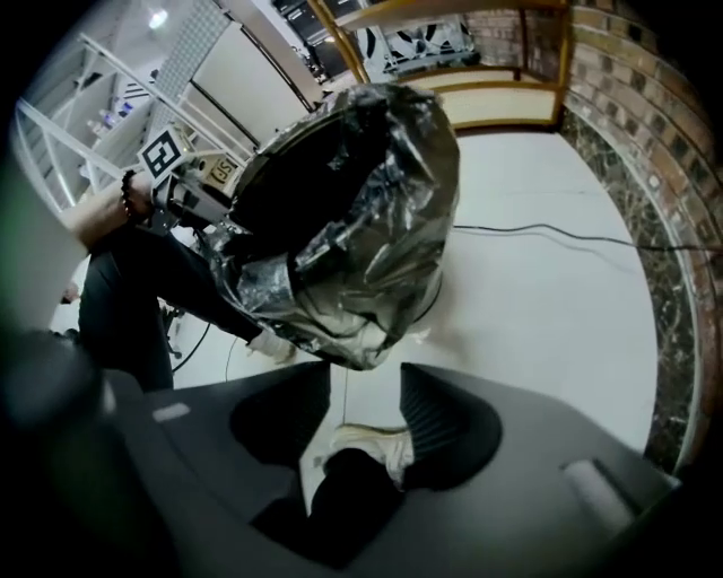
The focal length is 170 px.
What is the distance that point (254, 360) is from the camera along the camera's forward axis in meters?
0.48

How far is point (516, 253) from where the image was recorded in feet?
0.94

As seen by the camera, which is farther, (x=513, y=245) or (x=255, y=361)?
(x=255, y=361)

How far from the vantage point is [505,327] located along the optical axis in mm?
257

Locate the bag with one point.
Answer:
(349, 227)

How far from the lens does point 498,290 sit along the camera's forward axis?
284 millimetres

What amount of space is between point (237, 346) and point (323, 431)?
45.8 cm

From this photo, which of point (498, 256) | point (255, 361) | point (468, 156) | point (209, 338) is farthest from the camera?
point (209, 338)

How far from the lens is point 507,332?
25.3 cm

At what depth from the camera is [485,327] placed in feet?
0.90

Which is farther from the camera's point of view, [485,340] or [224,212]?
[485,340]

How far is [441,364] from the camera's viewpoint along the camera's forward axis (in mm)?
287

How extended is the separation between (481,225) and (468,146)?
0.33 meters

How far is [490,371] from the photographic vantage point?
0.796 feet

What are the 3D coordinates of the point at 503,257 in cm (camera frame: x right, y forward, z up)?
(29.1, 29.7, 4.9)

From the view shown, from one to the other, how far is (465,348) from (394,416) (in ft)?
0.63

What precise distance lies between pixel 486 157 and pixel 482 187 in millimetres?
142

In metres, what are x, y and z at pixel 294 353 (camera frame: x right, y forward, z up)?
(-0.194, 0.431, -0.202)
